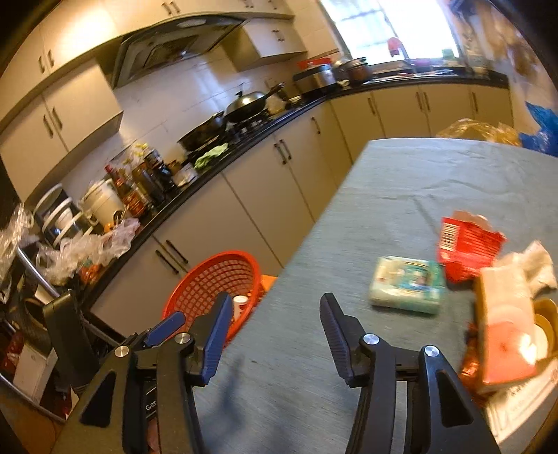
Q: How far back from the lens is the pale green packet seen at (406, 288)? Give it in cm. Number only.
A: 17.3
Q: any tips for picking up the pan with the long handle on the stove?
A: grab it by the handle and keep it level, and treat it as hot until you've checked.
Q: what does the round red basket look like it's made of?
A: it looks like it's made of plastic.
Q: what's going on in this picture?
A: it's a tilted view of a kitchen with black gripper fingers in front of a grey table holding some packets, and a counter with a stove, pans and bottles behind it.
